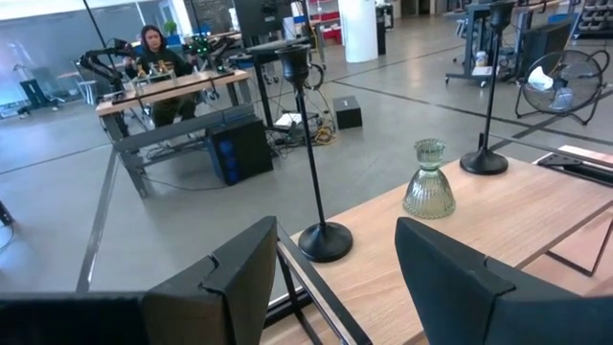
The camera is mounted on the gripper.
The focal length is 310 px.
Let me check the distance from the spot at <555, 50> to the spot at <256, 162>. Answer in metres. Number only.
3.6
What's the z-distance of the spot at <256, 162> from the camera? Answer in metres. Number only.
2.7
Camera distance of the spot at <31, 103>? Answer in metres. Number only.
4.9
What distance is there between the spot at <482, 210> and the spot at <96, 179>? Answer in metres. Number only.
3.7
The spot at <399, 172> is how far from the camera? Answer in metres. Number only.
2.4
So how far away from us is the spot at <96, 179> in this picture? Answer in metres. Number only.
3.2
Measure how far the spot at <399, 172> and the spot at <31, 103> are from each other. Answer in metres. Number only.
5.8
Which sits further from the lens, the spot at <555, 50> or the spot at <482, 210>?
spot at <555, 50>
